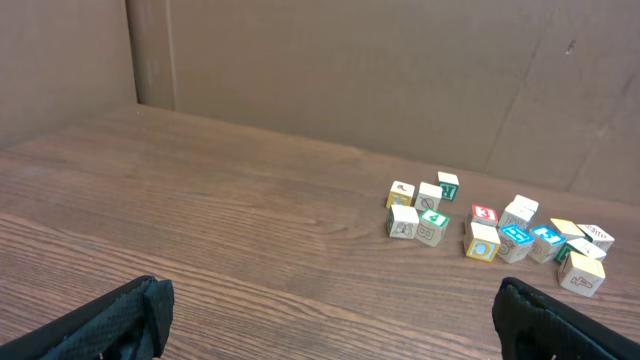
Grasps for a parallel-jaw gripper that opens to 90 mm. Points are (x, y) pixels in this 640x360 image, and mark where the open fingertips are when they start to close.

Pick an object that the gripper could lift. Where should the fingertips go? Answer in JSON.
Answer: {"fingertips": [[380, 219], [448, 236]]}

